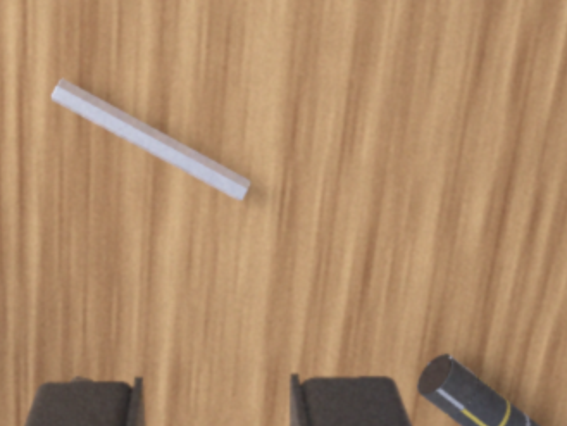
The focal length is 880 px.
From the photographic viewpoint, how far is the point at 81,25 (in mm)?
328

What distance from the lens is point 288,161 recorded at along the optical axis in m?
0.351

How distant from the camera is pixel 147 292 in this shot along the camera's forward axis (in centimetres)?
36.9

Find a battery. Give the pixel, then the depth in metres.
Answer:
(492, 419), 0.374 metres

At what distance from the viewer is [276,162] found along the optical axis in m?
0.351

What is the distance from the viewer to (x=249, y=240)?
14.27 inches

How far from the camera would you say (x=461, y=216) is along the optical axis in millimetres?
363

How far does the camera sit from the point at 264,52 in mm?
335
